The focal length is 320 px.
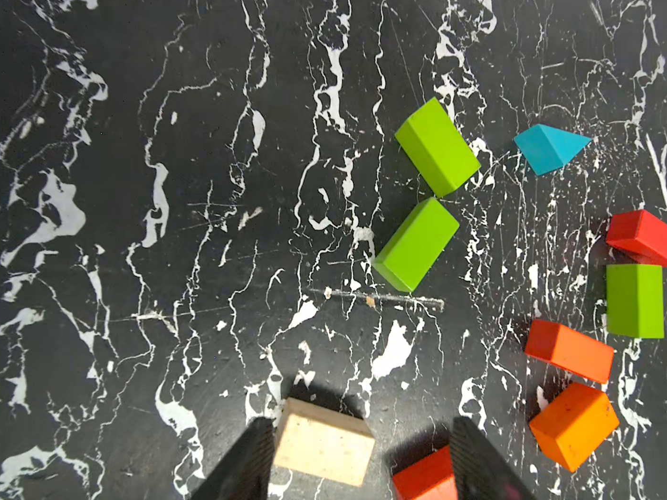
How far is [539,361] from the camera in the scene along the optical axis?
0.844ft

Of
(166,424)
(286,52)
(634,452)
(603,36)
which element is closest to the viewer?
(166,424)

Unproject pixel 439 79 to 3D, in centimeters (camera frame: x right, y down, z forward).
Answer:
(8.9, -13.3, 26.0)

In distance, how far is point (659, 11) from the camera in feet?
1.01

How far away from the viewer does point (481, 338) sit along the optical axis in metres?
0.25

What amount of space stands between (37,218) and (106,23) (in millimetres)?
124

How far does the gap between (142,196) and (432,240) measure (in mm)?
192

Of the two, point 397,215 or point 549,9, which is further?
point 549,9

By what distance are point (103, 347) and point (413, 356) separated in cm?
20.4

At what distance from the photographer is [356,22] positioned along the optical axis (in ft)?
0.83

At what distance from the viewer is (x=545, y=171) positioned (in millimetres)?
260

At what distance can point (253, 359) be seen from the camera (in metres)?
0.22

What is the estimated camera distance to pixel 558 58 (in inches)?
11.11

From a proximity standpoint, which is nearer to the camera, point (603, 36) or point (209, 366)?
point (209, 366)

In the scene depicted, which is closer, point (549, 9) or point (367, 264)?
point (367, 264)

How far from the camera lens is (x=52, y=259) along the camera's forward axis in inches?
8.23

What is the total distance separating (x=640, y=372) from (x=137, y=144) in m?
0.46

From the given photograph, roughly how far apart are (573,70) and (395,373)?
1.019ft

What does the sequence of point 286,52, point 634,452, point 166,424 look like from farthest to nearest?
point 634,452, point 286,52, point 166,424

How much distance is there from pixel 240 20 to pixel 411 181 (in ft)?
0.54

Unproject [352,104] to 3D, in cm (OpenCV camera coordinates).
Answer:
(1.6, -10.4, 24.7)

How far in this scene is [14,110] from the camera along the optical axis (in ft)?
0.70

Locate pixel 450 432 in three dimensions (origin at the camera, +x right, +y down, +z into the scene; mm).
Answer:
(92, 134, 240)
